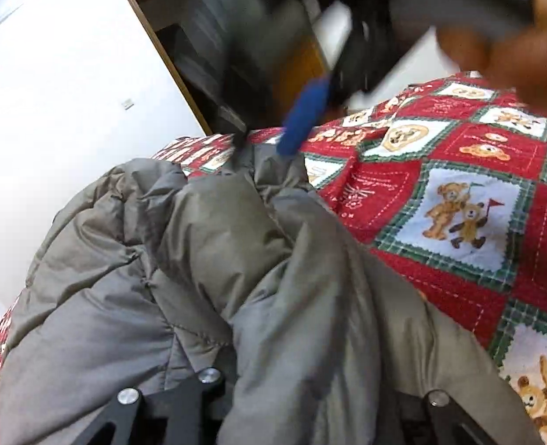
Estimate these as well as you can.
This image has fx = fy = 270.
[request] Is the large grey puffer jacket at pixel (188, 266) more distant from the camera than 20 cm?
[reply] No.
